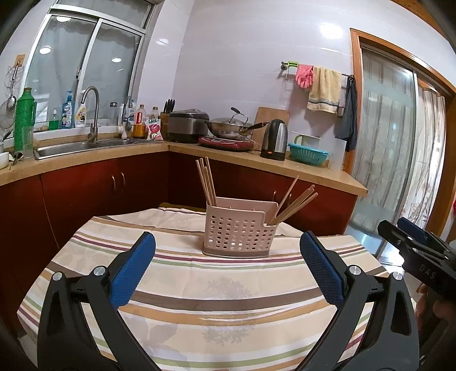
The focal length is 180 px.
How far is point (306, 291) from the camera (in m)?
0.33
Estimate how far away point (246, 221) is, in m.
0.40
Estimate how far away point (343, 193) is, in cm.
69.0
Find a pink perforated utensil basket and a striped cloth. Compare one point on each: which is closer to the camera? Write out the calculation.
Pink perforated utensil basket: pixel (236, 231), depth ~ 41.2 cm
Striped cloth: pixel (197, 311), depth ~ 26.5 cm
Compare the depths: 26.5 < 41.2
Closer to the camera: striped cloth
